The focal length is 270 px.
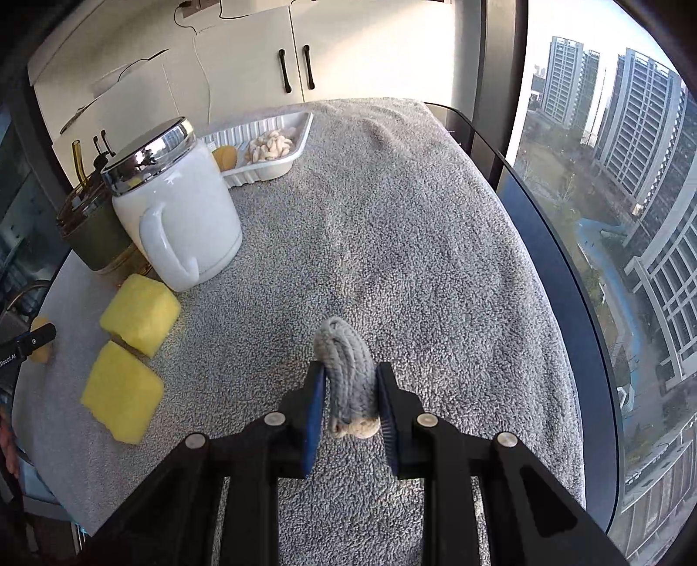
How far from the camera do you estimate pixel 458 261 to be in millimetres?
182

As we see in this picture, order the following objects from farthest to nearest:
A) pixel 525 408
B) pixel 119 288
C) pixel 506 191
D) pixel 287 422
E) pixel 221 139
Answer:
pixel 221 139 → pixel 506 191 → pixel 119 288 → pixel 525 408 → pixel 287 422

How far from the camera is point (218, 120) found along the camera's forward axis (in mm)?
560

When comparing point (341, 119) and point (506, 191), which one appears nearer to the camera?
point (506, 191)

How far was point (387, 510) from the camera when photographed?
0.10 meters

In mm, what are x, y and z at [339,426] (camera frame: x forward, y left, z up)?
(99, 4, -50)

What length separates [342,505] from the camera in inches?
4.16

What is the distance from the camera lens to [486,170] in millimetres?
284

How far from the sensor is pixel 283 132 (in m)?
0.30

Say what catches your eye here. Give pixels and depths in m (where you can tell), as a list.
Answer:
- grey knitted roll (349, 375): 0.107 m
- window (599, 250)

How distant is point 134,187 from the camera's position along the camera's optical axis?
0.12 metres

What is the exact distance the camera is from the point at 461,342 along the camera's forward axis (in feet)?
0.48

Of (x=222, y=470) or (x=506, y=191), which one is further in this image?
(x=506, y=191)

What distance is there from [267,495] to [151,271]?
0.814ft

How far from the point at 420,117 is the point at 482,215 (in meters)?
0.28

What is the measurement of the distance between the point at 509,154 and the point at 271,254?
0.70 m

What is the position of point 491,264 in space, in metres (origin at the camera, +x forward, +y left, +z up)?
(0.180, -0.108, 0.029)

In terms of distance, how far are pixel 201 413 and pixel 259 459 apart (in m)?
0.10
